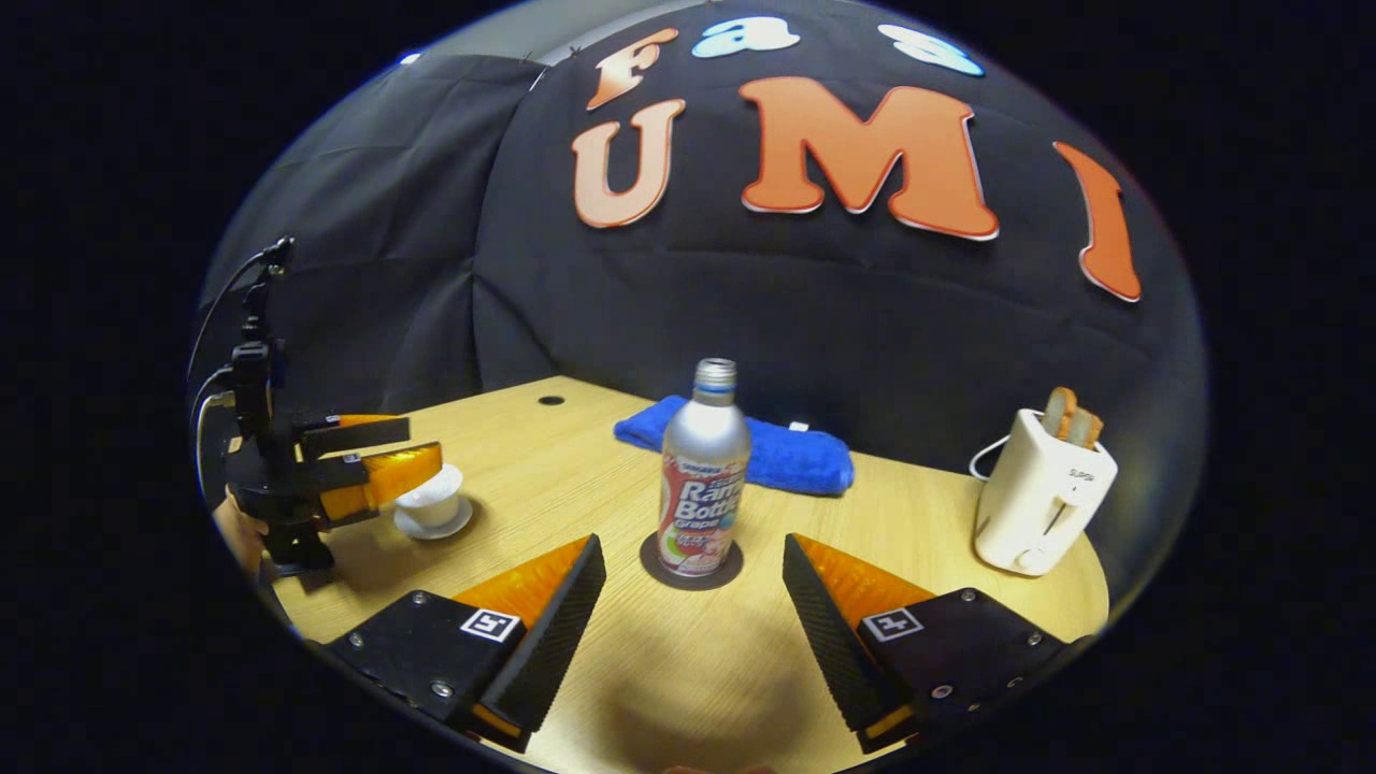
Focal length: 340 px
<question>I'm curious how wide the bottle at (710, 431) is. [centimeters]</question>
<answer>5.0 centimeters</answer>
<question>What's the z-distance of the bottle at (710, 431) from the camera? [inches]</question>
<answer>7.5 inches</answer>
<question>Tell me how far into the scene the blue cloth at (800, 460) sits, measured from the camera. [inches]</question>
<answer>15.5 inches</answer>
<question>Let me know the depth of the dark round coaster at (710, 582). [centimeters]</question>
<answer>23.4 centimeters</answer>
